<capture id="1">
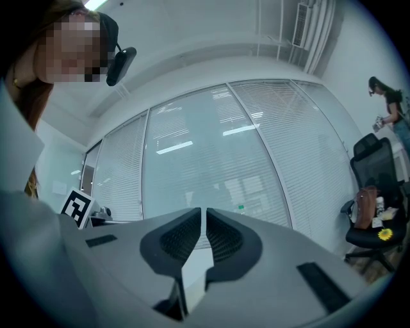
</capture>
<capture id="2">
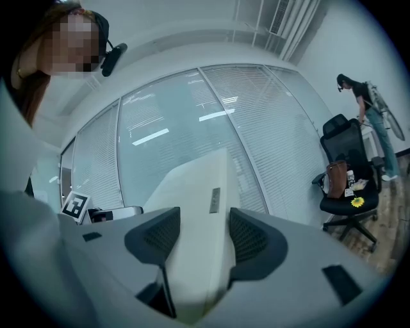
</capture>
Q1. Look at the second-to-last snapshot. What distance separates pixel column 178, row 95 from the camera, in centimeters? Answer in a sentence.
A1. The camera is separated from pixel column 178, row 95 by 110.1 cm.

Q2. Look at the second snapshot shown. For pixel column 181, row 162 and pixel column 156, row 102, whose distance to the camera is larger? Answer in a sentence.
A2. Comparing how far pixel column 181, row 162 and pixel column 156, row 102 are from the camera, the farther is pixel column 156, row 102.

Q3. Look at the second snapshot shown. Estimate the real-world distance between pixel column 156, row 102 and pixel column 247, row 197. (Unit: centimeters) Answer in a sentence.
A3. The distance separating pixel column 156, row 102 and pixel column 247, row 197 is roughly 120.3 cm.

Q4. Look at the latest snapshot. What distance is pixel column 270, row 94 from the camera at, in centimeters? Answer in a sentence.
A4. From the look of it, pixel column 270, row 94 is 84.0 cm from the camera.

